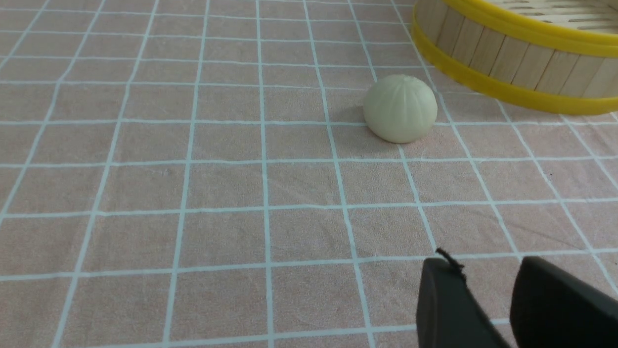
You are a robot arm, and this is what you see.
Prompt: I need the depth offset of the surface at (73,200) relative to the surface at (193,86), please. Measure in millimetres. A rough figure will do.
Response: -87 millimetres

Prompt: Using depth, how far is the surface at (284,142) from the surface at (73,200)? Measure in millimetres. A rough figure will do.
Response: 133 millimetres

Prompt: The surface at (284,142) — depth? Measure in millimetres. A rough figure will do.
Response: 307 millimetres

